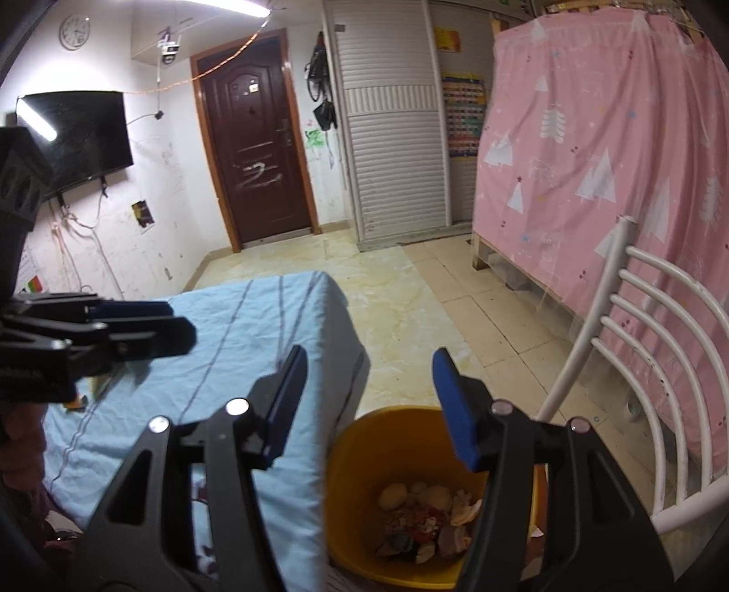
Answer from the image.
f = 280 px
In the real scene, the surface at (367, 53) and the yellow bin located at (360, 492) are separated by 2147 mm, point to point.
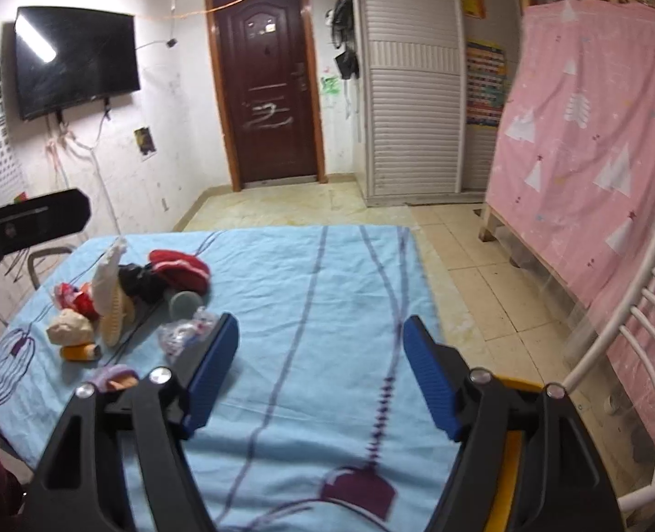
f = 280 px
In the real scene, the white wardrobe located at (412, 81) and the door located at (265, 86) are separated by 1283 mm, point to point.
